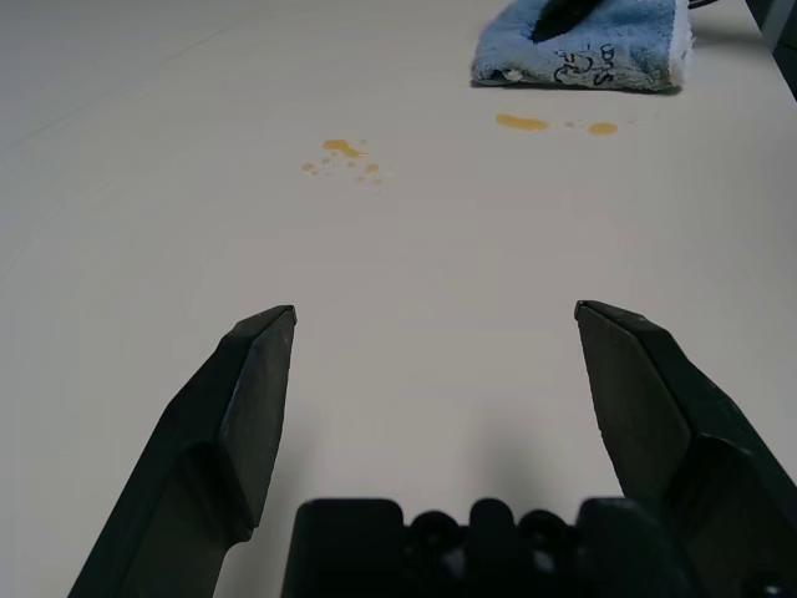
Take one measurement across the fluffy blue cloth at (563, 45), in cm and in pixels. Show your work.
Actual span ≈ 16.6 cm
Opposite edges: (478, 45), (690, 45)
Span in the image = 690 − 478 = 212 px
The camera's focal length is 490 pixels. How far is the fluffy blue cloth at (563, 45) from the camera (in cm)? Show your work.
Distance from the camera = focal length × actual span / span in the image = 490 × 16.6 / 212 = 38.4 cm
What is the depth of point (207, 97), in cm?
43.4
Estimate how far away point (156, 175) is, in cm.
33.3
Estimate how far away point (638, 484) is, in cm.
8.8
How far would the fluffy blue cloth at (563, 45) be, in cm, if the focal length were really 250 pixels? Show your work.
Distance from the camera = focal length × actual span / span in the image = 250 × 16.6 / 212 = 19.6 cm
